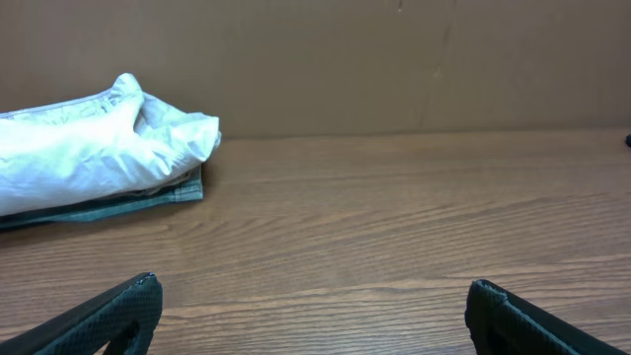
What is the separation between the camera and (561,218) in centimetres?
42.8

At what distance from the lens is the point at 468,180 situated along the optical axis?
0.509 m

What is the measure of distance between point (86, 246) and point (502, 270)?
452mm

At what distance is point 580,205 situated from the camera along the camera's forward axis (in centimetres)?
45.9

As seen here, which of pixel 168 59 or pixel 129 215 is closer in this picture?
pixel 129 215

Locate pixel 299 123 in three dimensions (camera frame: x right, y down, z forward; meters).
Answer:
(-0.034, -0.106, 0.617)

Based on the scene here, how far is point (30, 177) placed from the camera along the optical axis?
313 mm

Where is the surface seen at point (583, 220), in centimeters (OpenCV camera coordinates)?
(36.0, 5.6, 42.8)

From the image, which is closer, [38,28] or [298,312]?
[298,312]

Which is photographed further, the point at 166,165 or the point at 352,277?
the point at 166,165

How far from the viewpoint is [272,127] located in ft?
2.009

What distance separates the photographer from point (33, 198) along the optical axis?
0.318 meters

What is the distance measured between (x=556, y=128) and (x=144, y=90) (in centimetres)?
87.3

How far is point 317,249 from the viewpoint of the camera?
35.8 centimetres

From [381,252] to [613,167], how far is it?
0.524 m

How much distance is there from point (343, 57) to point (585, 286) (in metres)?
0.458

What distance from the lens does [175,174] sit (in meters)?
0.369
